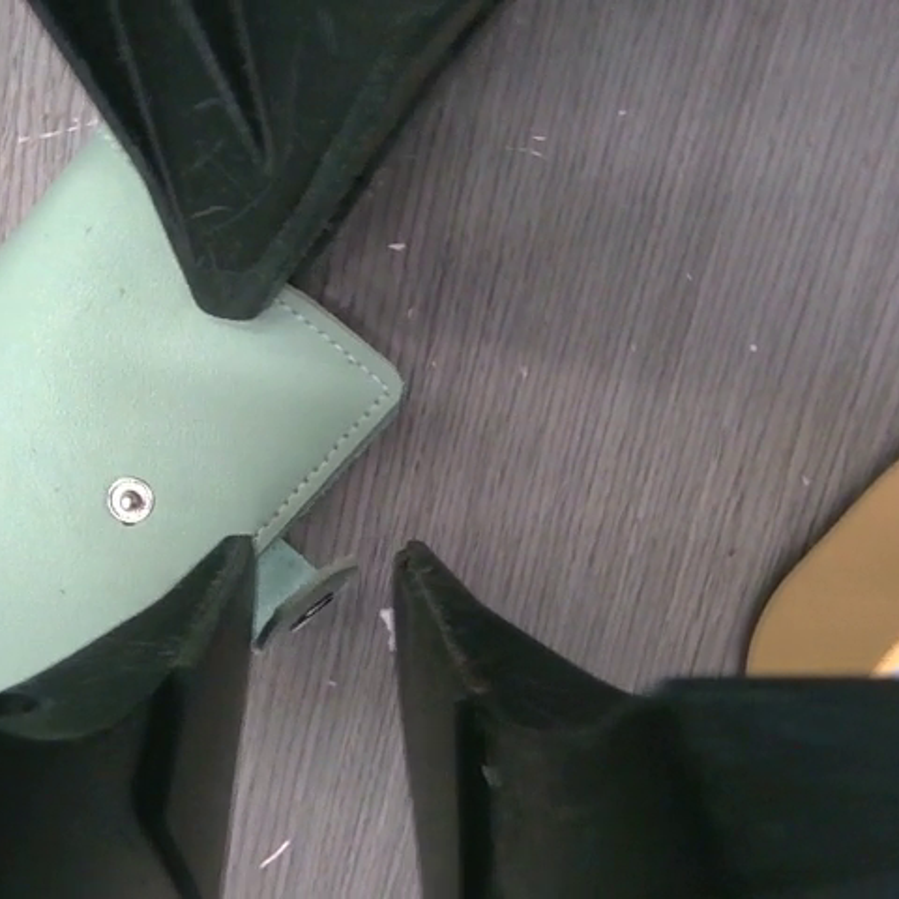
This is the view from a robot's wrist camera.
Prompt: Could you work out how far sideways the hand needs to shift to line up with the small sage-green card holder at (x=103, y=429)? Answer in centimetres.
Response: left by 4

Prompt: Is the gripper going to be short of the small sage-green card holder even after moving 0.9 cm in the direction it points?
Response: yes

